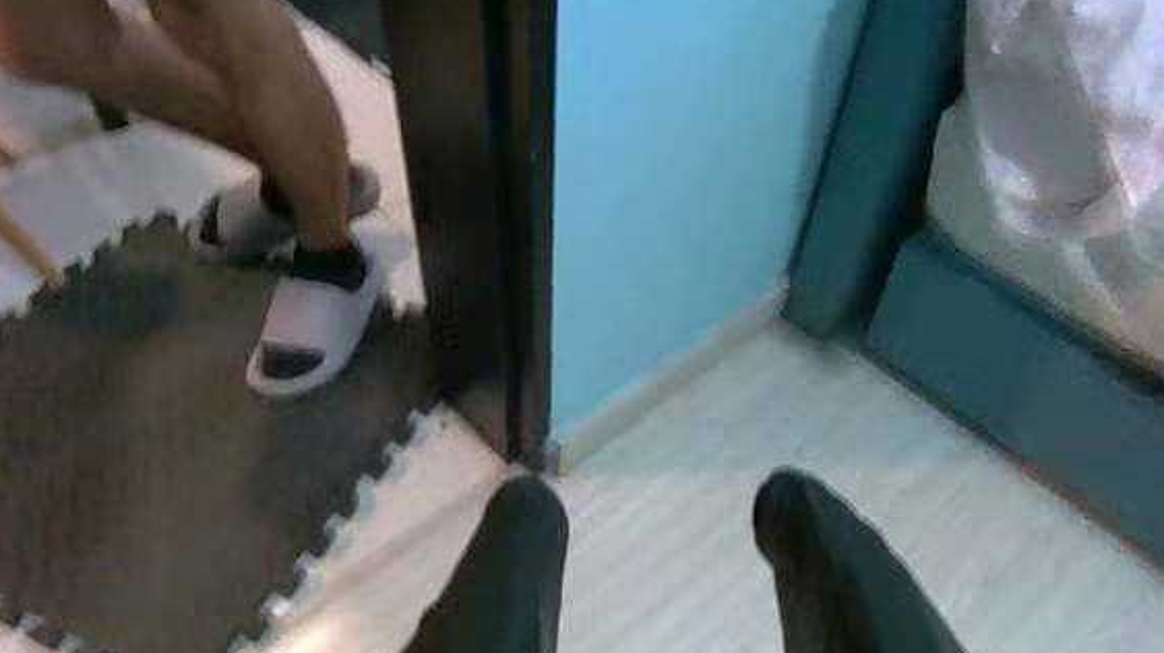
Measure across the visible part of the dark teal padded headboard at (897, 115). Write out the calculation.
True span ≈ 9.9 cm
Endpoints: (844, 100), (936, 127)
Span in pixels = √((936 - 844)² + (127 - 100)²) = 96 px
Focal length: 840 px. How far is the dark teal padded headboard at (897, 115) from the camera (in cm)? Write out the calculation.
Distance = focal length · true span / span in pixels = 840 · 9.9 / 96 = 86.6 cm
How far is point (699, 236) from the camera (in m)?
0.88
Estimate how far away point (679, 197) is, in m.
0.81
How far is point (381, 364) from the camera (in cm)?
102.3
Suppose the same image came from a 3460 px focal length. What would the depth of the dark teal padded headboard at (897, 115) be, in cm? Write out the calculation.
Distance = focal length · true span / span in pixels = 3460 · 9.9 / 96 = 356.8 cm
